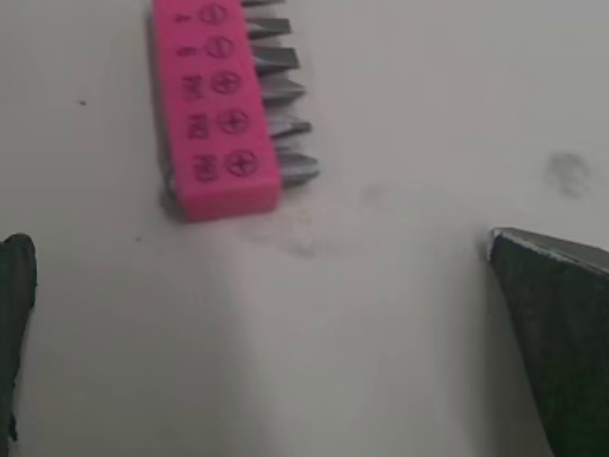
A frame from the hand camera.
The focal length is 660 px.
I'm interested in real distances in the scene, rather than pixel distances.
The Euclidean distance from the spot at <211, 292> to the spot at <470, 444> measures 1.6 inches.
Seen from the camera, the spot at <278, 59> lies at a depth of 4.4 inches.
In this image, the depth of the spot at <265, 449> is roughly 3.6 inches.
